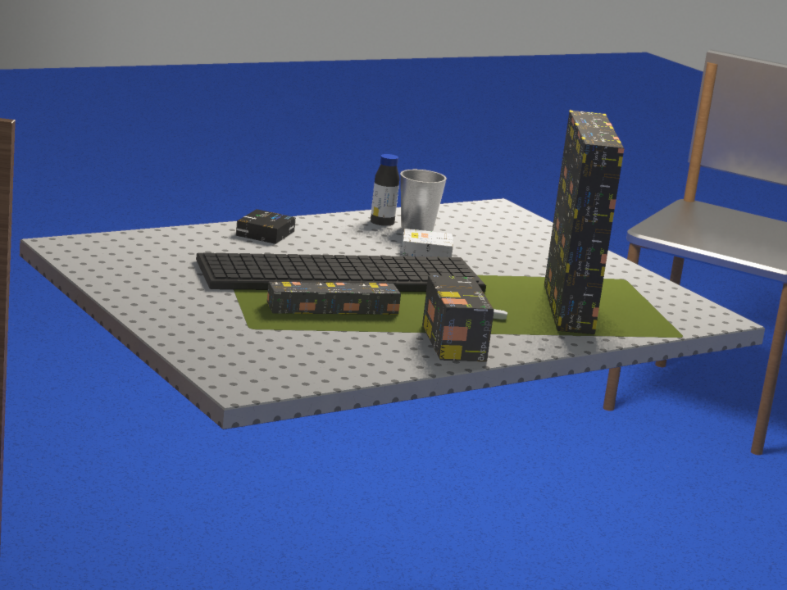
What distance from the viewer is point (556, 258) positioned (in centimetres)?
261.0

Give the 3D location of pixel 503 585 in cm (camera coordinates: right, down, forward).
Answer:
(21.5, 56.6, 331.6)

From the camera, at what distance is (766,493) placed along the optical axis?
3847mm

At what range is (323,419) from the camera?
13.028 feet

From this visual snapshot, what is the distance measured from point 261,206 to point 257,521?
7.187 ft

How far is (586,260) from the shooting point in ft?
8.168

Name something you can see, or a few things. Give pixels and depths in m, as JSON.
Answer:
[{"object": "box", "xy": [457, 318], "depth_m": 2.346}]

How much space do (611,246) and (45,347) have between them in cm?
205.7

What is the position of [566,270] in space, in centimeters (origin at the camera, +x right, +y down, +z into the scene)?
(25.3, -3.5, 249.5)

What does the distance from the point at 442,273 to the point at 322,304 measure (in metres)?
0.263

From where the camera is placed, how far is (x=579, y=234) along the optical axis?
247.6 cm

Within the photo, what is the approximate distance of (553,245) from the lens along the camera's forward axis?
2.652 metres

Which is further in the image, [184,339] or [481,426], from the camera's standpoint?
[481,426]

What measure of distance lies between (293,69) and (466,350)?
5.259m

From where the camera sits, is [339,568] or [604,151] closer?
[604,151]

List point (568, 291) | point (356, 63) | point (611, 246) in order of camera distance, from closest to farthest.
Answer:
point (568, 291) < point (611, 246) < point (356, 63)

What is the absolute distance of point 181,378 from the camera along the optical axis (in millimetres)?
2224

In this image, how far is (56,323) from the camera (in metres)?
4.357
